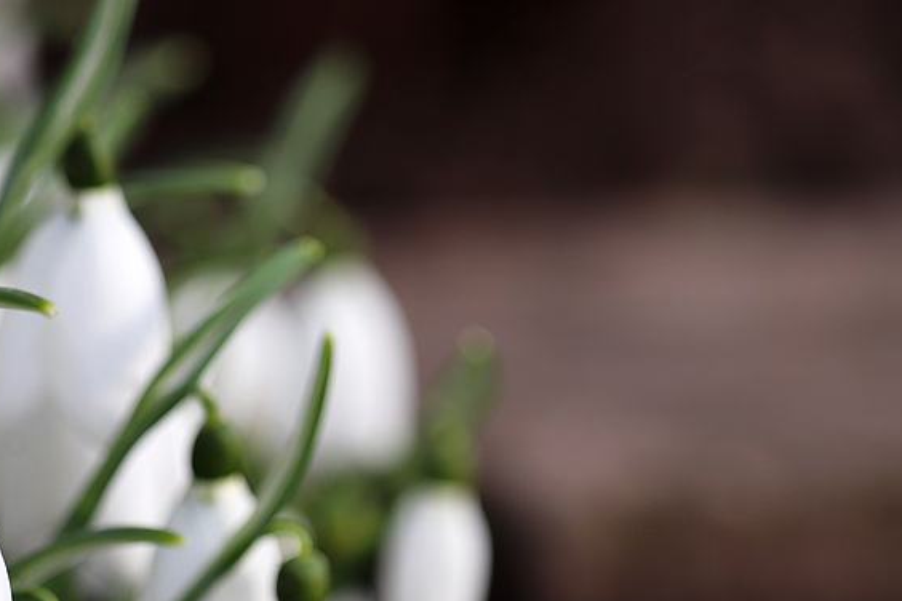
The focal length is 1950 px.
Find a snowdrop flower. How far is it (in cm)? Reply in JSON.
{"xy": [59, 362], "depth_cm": 15.9}
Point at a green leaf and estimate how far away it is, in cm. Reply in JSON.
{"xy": [240, 537], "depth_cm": 14.9}
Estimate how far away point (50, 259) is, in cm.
15.8
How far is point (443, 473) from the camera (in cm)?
19.1
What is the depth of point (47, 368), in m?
0.160
